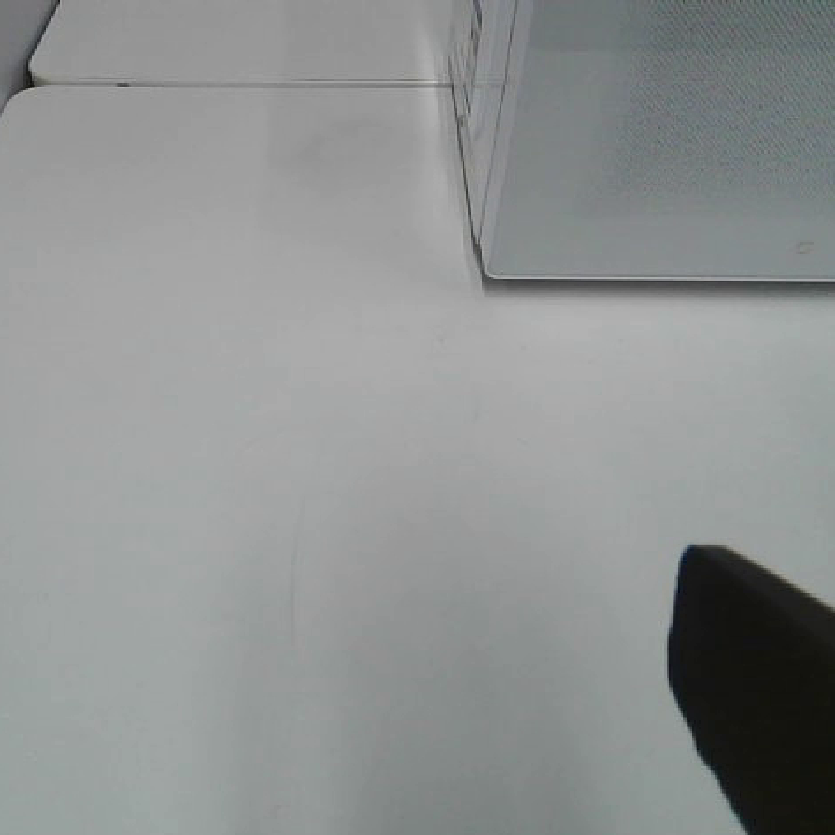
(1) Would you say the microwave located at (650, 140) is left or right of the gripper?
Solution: Looks like right.
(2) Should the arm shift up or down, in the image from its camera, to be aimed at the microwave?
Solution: That's a move up.
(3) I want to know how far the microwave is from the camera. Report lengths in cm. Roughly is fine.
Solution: 45 cm from the camera.
